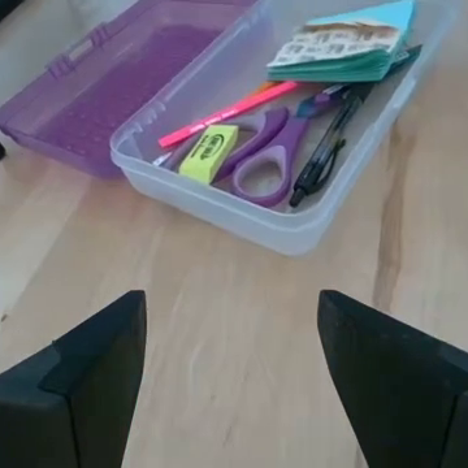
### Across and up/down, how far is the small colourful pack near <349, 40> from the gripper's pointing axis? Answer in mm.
89 millimetres right, 83 millimetres up.

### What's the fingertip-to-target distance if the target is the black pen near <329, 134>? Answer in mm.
About 172 millimetres.

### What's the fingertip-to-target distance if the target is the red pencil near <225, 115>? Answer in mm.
About 194 millimetres.

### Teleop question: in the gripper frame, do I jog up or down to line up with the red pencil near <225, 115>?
Up.

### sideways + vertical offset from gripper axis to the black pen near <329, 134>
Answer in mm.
68 millimetres right, 28 millimetres up.

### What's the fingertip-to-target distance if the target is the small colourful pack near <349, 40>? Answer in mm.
About 238 millimetres.

